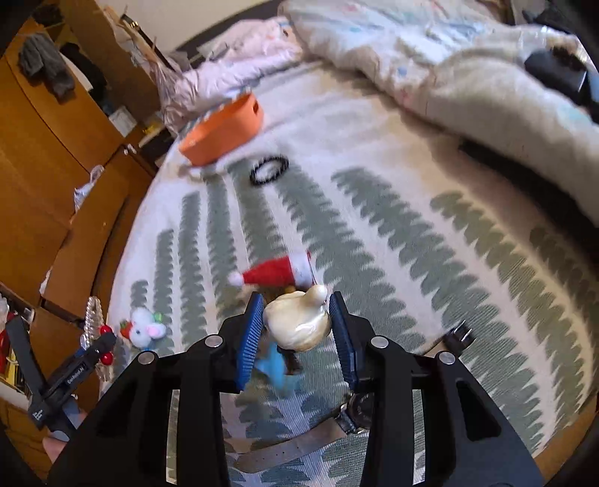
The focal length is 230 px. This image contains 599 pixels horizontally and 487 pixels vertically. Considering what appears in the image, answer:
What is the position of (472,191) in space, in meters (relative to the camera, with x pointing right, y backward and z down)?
(0.191, -0.195, -0.053)

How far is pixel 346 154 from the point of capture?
0.298 m

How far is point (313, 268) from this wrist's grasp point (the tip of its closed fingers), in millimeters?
79

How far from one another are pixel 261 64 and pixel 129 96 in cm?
135.4

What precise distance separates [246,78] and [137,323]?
875 millimetres

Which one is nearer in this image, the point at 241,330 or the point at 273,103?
the point at 241,330

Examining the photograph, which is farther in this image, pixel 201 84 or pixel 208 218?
pixel 201 84

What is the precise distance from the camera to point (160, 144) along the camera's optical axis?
1328 mm

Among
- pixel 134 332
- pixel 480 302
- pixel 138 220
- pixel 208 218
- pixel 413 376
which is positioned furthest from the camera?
pixel 138 220

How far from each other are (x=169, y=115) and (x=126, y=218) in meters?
0.597

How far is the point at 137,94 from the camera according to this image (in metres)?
1.211

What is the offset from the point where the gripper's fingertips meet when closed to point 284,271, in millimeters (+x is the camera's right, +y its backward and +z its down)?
(-10, -55, -12)

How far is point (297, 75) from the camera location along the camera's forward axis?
2.057 ft

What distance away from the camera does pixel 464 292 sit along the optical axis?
0.143m

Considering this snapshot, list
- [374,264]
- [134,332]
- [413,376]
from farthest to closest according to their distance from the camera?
[134,332] > [374,264] > [413,376]

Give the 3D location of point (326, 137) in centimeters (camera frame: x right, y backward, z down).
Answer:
(4.8, -34.0, -16.3)

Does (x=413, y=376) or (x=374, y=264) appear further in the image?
(x=374, y=264)

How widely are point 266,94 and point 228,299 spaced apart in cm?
63.7

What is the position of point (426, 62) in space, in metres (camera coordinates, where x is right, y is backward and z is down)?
(0.220, -0.256, -0.298)

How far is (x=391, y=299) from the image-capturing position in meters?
0.167

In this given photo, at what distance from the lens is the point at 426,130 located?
0.865 feet

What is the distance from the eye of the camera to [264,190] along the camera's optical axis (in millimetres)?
311

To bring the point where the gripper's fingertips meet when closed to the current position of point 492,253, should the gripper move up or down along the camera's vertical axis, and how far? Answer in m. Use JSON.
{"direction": "up", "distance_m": 0.025}

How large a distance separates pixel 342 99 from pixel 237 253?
353 millimetres

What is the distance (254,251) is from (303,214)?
6.8 centimetres

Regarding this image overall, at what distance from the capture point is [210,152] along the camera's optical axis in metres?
0.449

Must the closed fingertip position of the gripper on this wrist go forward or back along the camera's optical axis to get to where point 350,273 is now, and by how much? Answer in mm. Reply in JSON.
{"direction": "forward", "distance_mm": 63}
